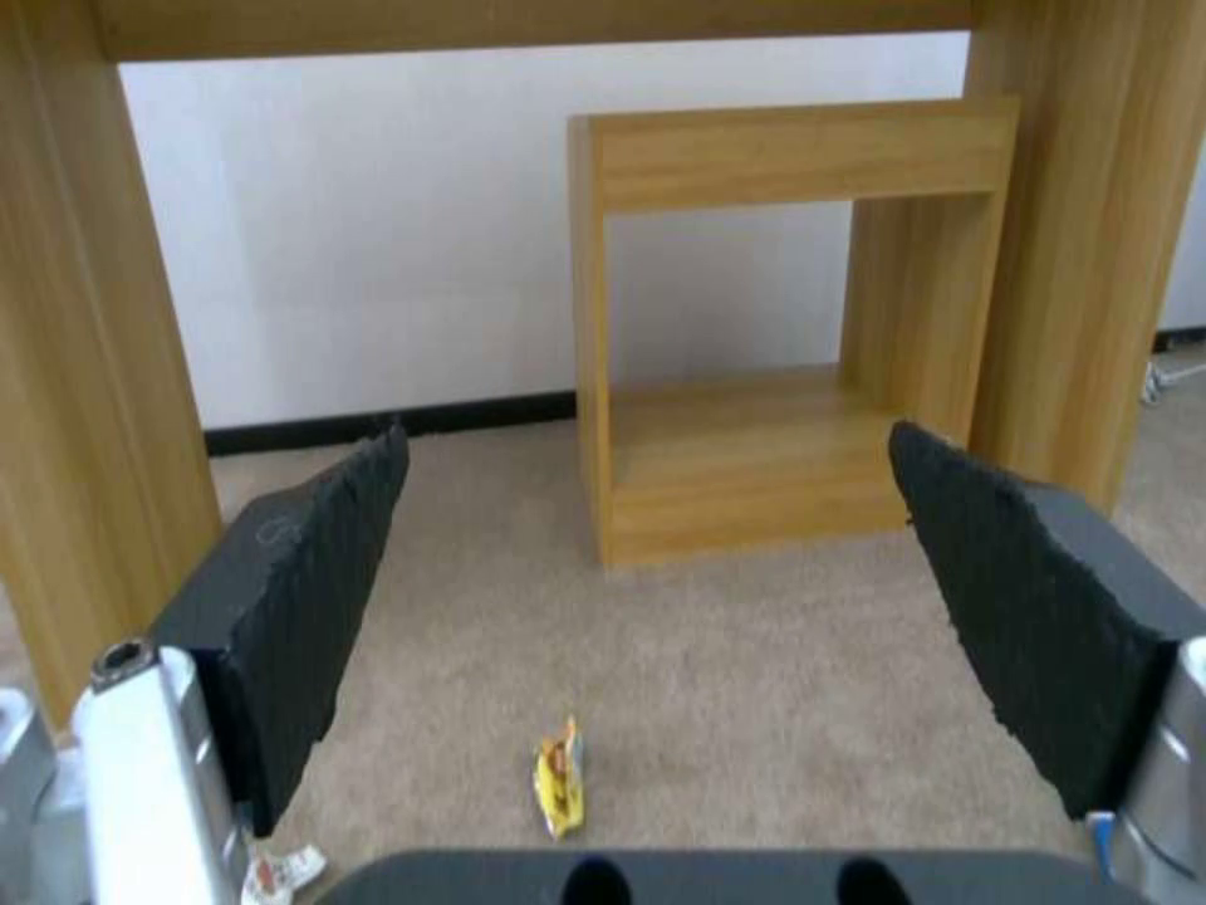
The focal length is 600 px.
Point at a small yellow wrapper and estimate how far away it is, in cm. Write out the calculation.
Position in the image: (559, 786)
Endpoints: (532, 779), (581, 776)
Span in the image = √((581 − 532)² + (779 − 776)²) = 49 px
Real span ≈ 4.9 cm
Distance from the camera = focal length × real span ÷ span in the image = 600 × 4.9 ÷ 49 = 60.0 cm
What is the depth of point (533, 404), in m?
1.305
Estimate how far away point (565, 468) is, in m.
1.156
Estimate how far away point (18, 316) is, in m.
0.640
